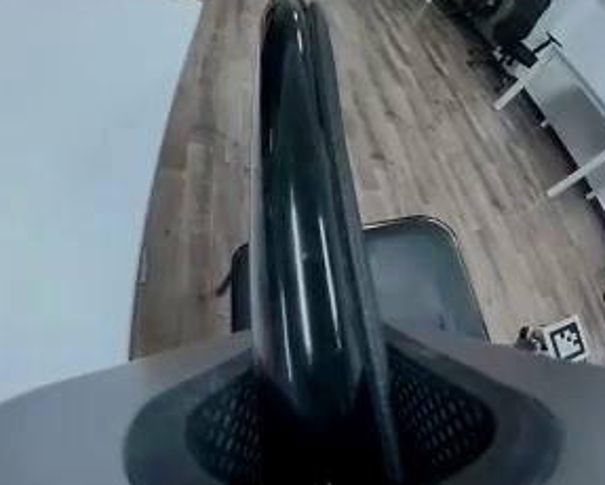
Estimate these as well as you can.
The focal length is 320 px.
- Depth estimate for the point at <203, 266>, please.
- 37.3 inches
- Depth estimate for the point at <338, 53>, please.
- 67.0 inches
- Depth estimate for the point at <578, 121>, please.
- 89.6 inches
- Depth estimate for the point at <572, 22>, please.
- 80.2 inches
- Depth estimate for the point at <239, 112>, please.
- 48.2 inches
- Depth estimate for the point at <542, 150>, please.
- 90.4 inches
